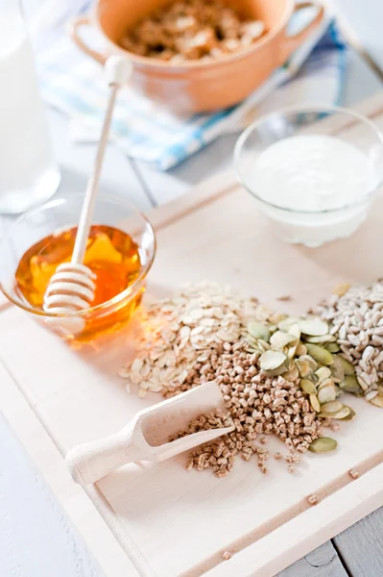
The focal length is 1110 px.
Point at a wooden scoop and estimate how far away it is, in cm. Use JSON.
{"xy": [148, 435], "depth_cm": 55.4}
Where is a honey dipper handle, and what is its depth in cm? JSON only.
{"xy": [85, 217], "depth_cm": 59.8}
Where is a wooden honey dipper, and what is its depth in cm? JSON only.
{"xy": [76, 273], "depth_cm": 58.4}
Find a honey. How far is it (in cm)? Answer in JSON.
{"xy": [100, 262], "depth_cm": 61.6}
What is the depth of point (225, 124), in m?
0.711
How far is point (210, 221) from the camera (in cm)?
65.8
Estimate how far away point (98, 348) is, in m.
0.602
